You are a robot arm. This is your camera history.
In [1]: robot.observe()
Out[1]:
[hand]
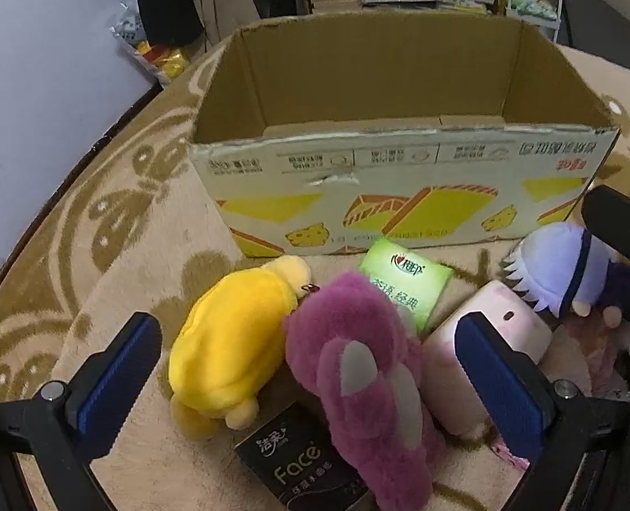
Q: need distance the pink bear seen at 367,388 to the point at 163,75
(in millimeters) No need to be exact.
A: 1256 millimetres.
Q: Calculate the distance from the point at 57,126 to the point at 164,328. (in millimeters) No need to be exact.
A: 1051 millimetres.
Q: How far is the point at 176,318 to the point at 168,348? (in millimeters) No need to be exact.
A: 23 millimetres.
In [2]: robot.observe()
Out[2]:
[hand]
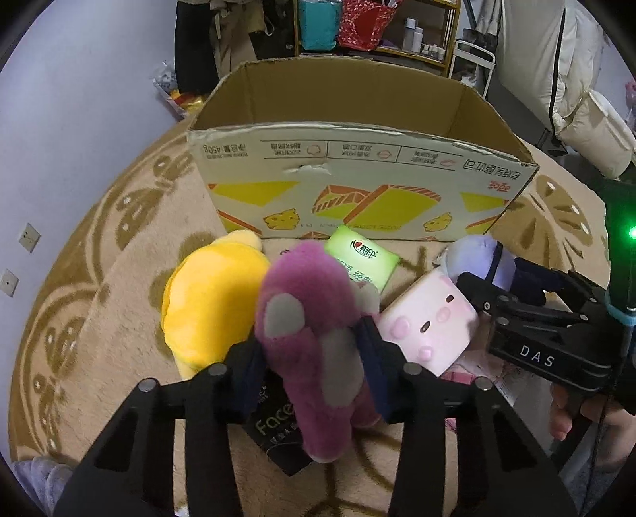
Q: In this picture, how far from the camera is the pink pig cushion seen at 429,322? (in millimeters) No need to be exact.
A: 122 millimetres.
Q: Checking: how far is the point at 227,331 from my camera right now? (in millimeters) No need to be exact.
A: 123 millimetres.
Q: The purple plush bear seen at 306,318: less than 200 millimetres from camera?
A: Yes.
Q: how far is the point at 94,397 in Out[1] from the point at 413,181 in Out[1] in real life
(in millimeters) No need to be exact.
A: 164 millimetres.
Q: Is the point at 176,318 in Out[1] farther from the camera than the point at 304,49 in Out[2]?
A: No.
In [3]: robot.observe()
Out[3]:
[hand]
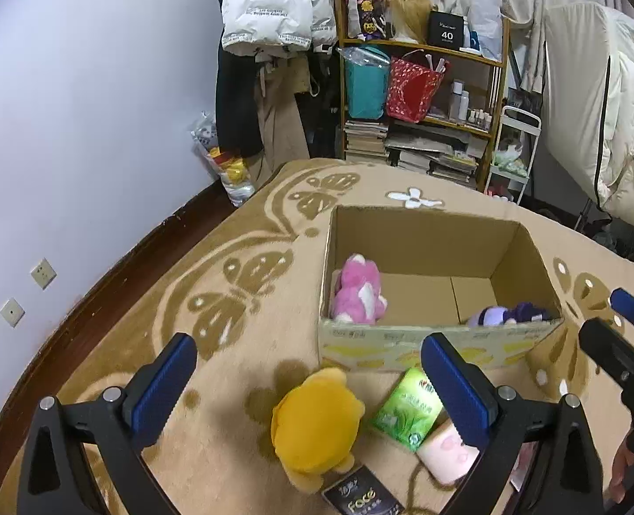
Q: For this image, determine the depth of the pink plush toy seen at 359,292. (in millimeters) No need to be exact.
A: 275 millimetres.
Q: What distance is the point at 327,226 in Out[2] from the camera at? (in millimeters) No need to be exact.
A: 190 millimetres.
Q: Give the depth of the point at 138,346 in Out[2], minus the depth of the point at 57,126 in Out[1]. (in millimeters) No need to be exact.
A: -688 millimetres.
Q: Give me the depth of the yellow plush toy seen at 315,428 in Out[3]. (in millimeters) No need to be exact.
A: 189 millimetres.
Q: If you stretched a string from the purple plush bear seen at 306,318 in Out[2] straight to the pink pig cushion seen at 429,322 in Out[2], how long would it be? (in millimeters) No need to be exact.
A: 72 millimetres.
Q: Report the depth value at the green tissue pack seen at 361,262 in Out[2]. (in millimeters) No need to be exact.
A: 165 millimetres.
